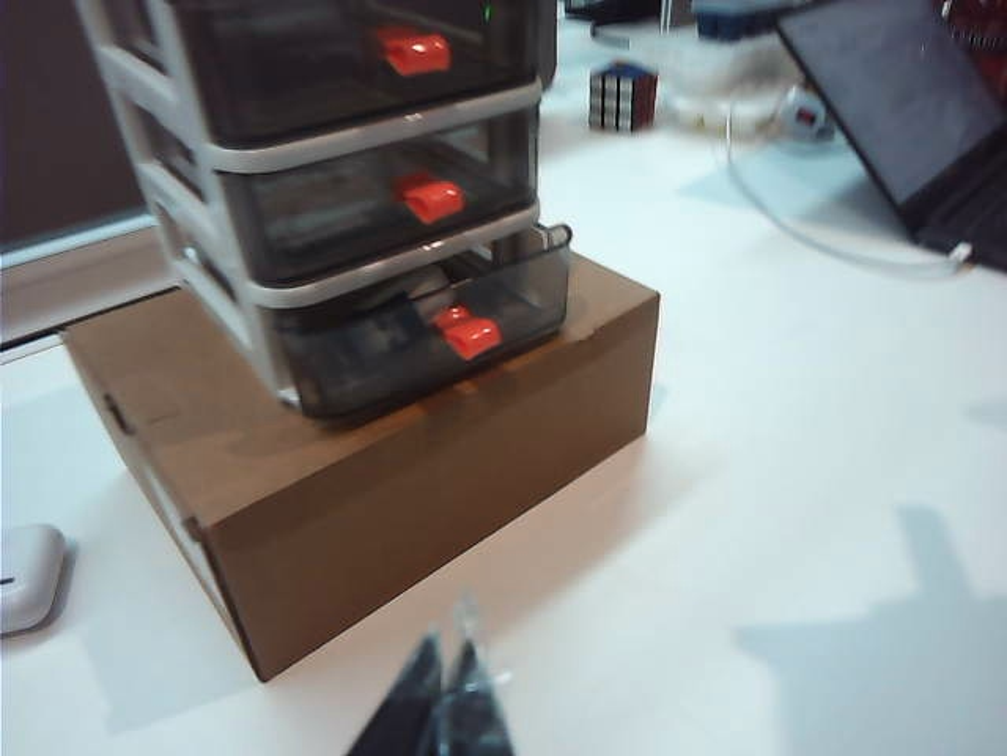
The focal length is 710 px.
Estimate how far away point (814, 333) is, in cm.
48.8
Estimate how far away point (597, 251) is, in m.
0.60
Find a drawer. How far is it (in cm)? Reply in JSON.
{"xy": [368, 350], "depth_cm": 27.2}
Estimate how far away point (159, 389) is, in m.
0.30
